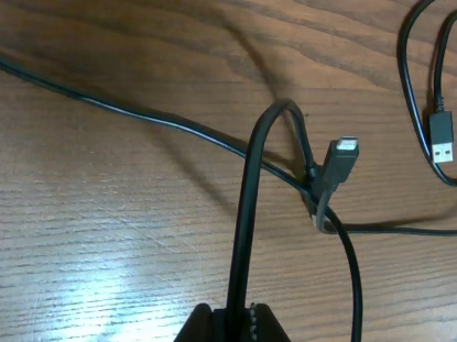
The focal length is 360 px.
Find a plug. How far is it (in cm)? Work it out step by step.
Position in the image: (442, 117)
Edges: (441, 111), (441, 162)
Size in pixels = 162 - 111 = 51 px
Real size: about 3.4 cm
Depth = focal length * real size / size in pixels = 360 * 3.4 / 51 = 24.0 cm
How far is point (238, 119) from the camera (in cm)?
19.4
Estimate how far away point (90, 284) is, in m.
0.18
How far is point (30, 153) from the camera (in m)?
0.16
